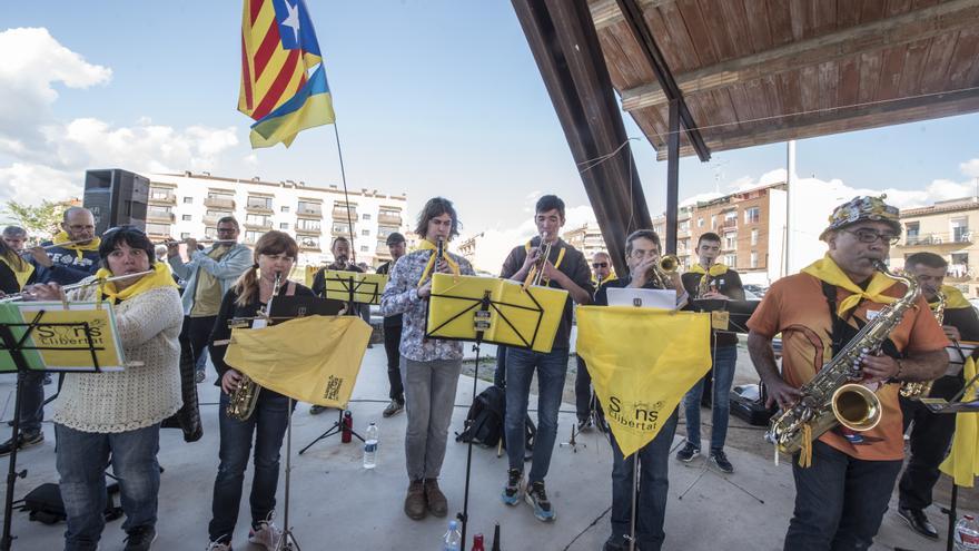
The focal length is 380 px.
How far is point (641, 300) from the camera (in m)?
2.082
